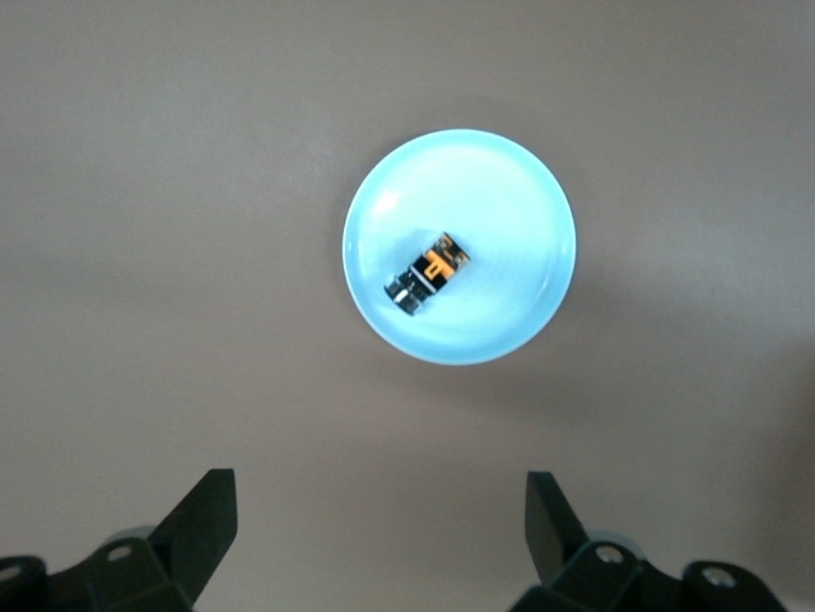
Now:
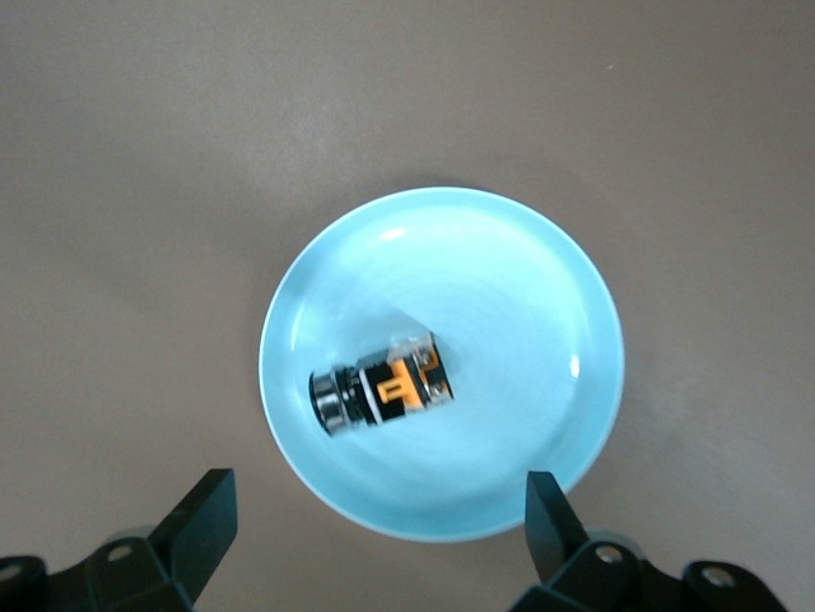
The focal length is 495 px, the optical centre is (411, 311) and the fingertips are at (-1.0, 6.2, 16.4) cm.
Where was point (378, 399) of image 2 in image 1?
[427, 279]
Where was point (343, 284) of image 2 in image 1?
[380, 228]
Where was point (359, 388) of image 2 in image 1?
[414, 277]
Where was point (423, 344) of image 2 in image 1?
[440, 237]
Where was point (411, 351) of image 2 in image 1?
[434, 243]
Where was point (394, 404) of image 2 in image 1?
[438, 278]
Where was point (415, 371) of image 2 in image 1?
[441, 253]
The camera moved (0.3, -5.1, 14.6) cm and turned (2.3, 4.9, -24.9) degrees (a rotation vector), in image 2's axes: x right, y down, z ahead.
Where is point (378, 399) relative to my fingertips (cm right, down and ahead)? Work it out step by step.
Match in image 1: (427, 279)
Lens distortion: small
With the camera's turn undone = (427, 279) rotated by (-2.3, -4.9, 24.9) degrees = (394, 299)
Disparity in y = 299 - 399 = -100 px
Pixels from centre = 299 - 311 = -12 px
Depth = (focal length × move down - pixels from centre × move ahead) / disparity = (495 × (-5.1) - (-12) × 14.6) / (-100) = (-2524.5 - (-175.2)) / (-100) = -2349.3 / (-100) = 23.5 cm
Right of the camera = (x - centre x) × depth / focal length = (378 - 411) × 23.5 / 495 = -1.6 cm
Down from the camera = (y - centre y) × depth / focal length = (399 - 311) × 23.5 / 495 = 4.2 cm
Offset = (right, down, depth) - fingertips = (-1.6, 4.2, 23.5) - (-1.0, 6.2, 16.4) = (-0.6, -2.0, 7.1) cm
Between the fingers? no
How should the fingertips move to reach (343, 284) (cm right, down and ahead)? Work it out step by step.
Match in image 1: (380, 228)
Lens distortion: small
With the camera's turn undone = (380, 228) rotated by (-2.3, -4.9, 24.9) degrees = (373, 233)
Disparity in y = 233 - 284 = -51 px
Pixels from centre = 233 - 311 = -78 px
Depth = (focal length × move down - pixels from centre × move ahead) / disparity = (495 × (-5.1) - (-78) × 14.6) / (-51) = (-2524.5 - (-1138.8)) / (-51) = -1385.7 / (-51) = 27.2 cm
Right of the camera = (x - centre x) × depth / focal length = (343 - 411) × 27.2 / 495 = -3.7 cm
Down from the camera = (y - centre y) × depth / focal length = (284 - 311) × 27.2 / 495 = -1.5 cm
Offset = (right, down, depth) - fingertips = (-3.7, -1.5, 27.2) - (-1.0, 6.2, 16.4) = (-2.7, -7.7, 10.8) cm
Between the fingers? no
